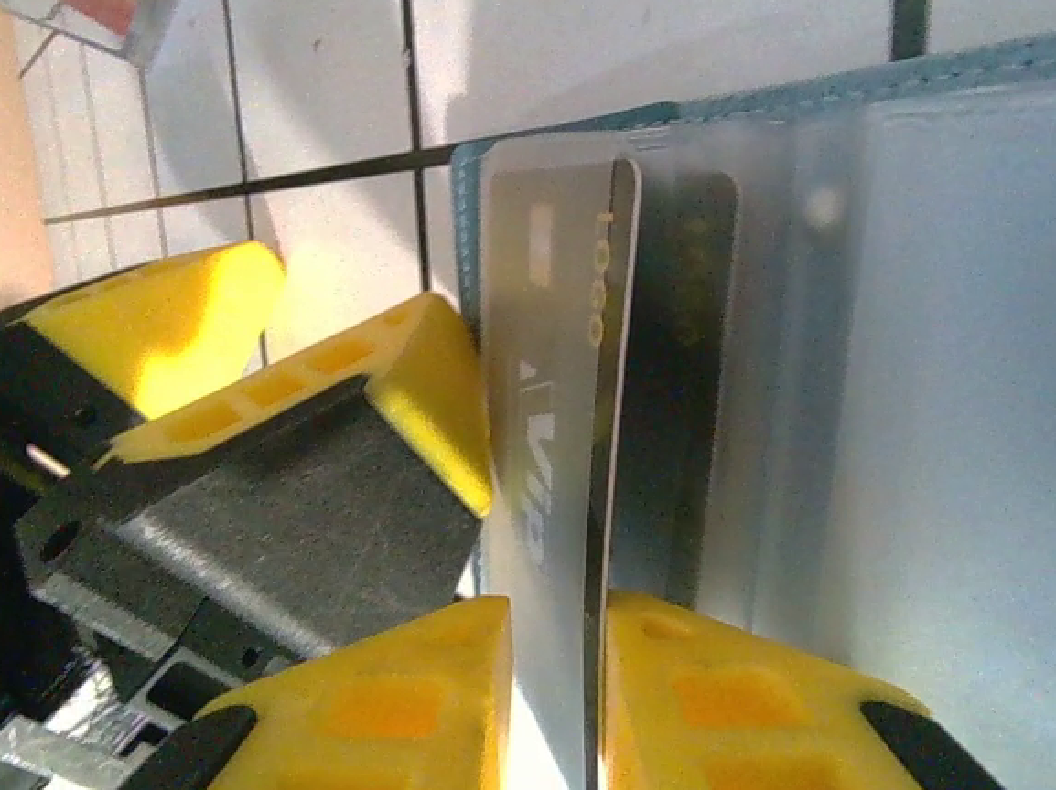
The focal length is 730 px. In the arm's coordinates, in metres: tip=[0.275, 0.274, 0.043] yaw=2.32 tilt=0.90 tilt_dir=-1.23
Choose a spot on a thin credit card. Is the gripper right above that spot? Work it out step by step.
Thin credit card: pixel (562, 202)
Going straight down, the gripper lands at: (588, 613)
Error right in the image ≈ -0.008 m
Error up in the image ≈ 0.055 m
Image right, in the arm's axes = (cos(yaw), sin(yaw)) = (cos(2.32), sin(2.32)) = (-0.681, 0.732)
Image up, in the arm's axes = (-sin(yaw), cos(yaw)) = (-0.732, -0.681)
Move = error right * image right + error up * image up = -0.008 * (-0.681, 0.732) + 0.055 * (-0.732, -0.681) = (-0.035, -0.043) m
Goal = tip + move = (0.275, 0.274) + (-0.035, -0.043) = (0.240, 0.231) m
Length of the move = sqrt((-0.035)^2 + (-0.043)^2) = 0.055 m
Lined up (within 0.02 m)? 0.055 >= 0.02, so no
